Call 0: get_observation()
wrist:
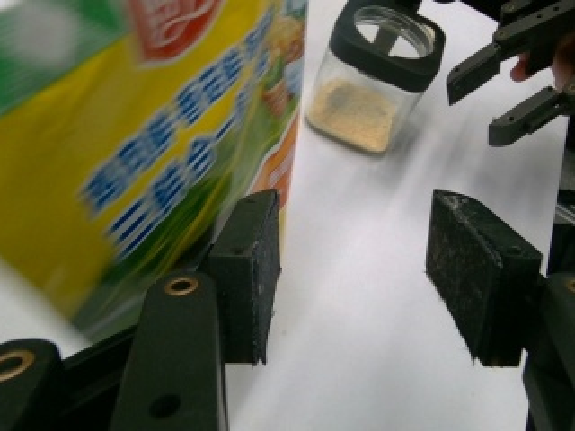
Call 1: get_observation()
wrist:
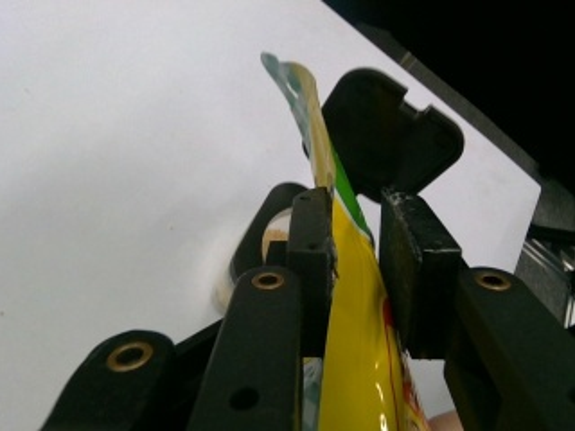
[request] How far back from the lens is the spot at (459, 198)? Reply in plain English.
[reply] About 385 mm from the camera.
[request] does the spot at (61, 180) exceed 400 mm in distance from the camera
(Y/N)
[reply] N
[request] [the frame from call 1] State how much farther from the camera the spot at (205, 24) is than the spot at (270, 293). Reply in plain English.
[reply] 299 mm behind.
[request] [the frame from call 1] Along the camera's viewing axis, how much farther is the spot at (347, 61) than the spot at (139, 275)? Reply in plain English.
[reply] About 143 mm.
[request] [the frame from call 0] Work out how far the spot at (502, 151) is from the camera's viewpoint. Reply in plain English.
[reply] Roughly 344 mm.
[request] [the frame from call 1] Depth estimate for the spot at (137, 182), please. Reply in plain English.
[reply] Somewhere near 291 mm.
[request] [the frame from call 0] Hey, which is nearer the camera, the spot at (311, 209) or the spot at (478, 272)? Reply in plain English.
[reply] Looks like the spot at (478, 272).
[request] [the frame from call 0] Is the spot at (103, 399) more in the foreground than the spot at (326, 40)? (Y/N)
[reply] Y
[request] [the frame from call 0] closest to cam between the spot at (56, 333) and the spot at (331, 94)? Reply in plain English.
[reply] The spot at (56, 333), by the look of it.
